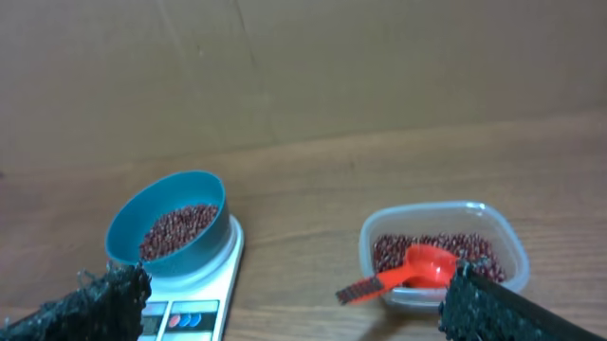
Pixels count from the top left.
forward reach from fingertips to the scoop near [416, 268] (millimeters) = 178
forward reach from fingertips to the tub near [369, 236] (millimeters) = 223
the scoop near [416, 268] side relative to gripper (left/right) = right
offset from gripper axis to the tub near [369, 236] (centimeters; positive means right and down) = [7.8, 14.9]
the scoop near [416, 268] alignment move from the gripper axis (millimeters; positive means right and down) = [120, 157]
